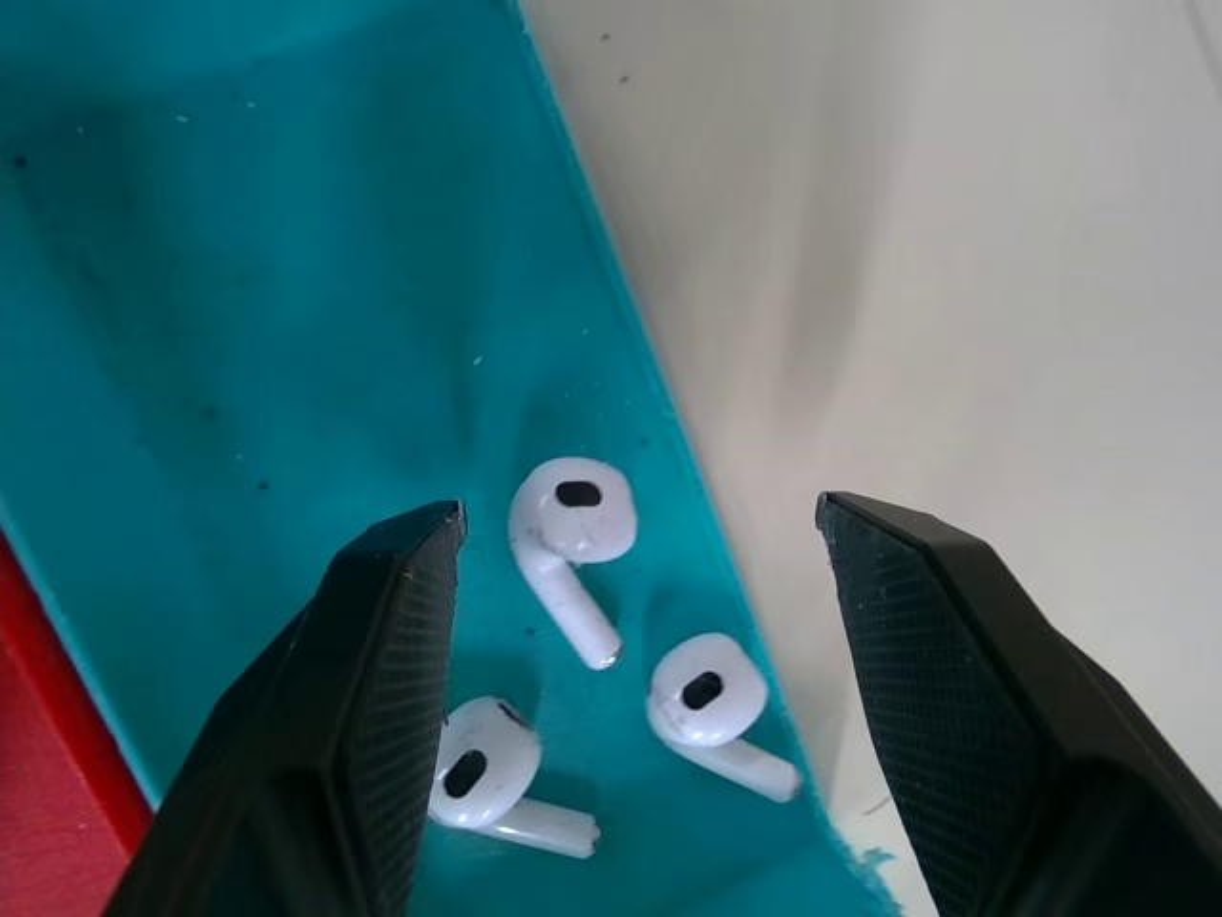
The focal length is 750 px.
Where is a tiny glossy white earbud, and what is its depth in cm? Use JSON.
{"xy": [489, 753], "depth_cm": 11.3}
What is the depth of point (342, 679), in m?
0.063
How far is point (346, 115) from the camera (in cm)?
11.4
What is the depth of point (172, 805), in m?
0.058
